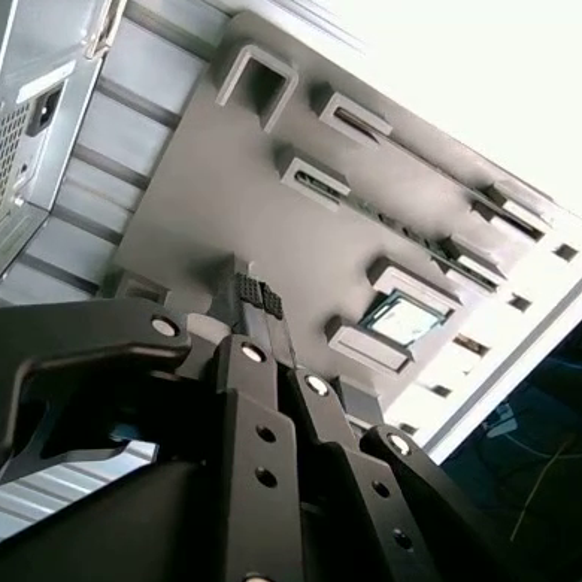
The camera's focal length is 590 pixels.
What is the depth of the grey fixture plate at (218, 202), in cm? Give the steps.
Real size ≈ 21.2 cm
Edge pixels: (175, 136), (464, 318)
Apparent size = √((464 - 175)² + (318 - 136)²) = 342 px
Distance = focal length × real size / apparent size = 590 × 21.2 / 342 = 36.6 cm
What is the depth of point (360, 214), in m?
0.345
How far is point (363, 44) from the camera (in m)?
0.302
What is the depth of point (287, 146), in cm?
32.6
